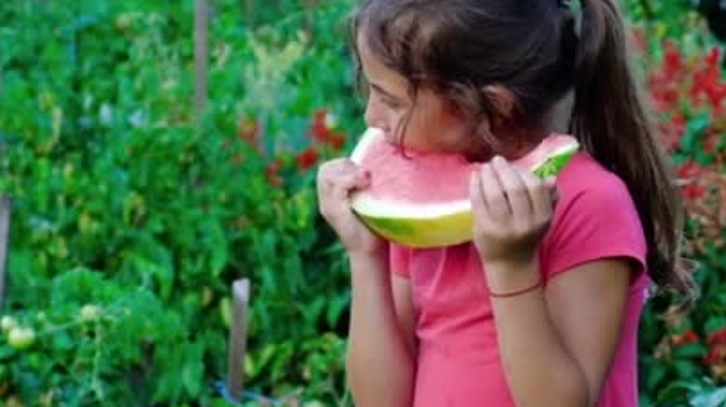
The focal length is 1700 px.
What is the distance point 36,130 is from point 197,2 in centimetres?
73

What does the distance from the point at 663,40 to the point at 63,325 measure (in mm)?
2858

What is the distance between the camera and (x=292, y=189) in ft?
17.5

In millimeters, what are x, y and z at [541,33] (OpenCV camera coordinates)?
(221, -211, 2109)

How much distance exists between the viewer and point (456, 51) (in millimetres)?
2062

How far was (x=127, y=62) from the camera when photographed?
5714mm

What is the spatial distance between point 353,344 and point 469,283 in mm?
185

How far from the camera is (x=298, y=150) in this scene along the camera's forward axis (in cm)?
553

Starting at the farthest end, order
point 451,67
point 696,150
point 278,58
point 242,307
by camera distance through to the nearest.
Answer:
point 278,58 → point 696,150 → point 242,307 → point 451,67

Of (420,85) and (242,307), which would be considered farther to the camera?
(242,307)

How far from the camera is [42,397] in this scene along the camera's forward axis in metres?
3.87

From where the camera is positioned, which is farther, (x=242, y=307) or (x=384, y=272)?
(x=242, y=307)

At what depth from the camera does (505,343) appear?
203cm

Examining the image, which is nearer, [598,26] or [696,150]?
[598,26]

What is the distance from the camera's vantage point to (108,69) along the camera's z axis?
565cm

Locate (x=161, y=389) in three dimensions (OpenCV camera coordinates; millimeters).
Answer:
(-531, 491, 4511)

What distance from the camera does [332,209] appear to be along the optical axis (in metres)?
2.25

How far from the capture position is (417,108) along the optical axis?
2.09 metres

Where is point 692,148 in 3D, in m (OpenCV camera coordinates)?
(0.96, -0.16, 4.92)

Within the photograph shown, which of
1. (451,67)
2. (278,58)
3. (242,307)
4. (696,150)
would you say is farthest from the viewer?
(278,58)

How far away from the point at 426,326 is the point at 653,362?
2417 millimetres

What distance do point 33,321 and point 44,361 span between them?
9 cm

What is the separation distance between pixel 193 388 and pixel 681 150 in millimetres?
1581
